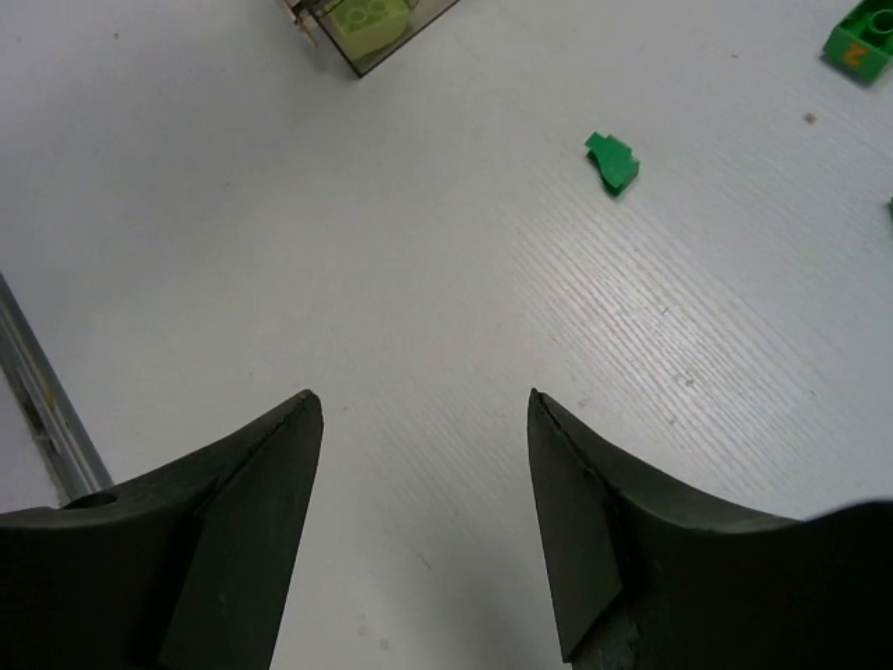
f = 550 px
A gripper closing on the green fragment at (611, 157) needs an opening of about 21mm.
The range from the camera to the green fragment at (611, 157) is 308mm.
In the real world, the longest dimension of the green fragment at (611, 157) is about 33mm.
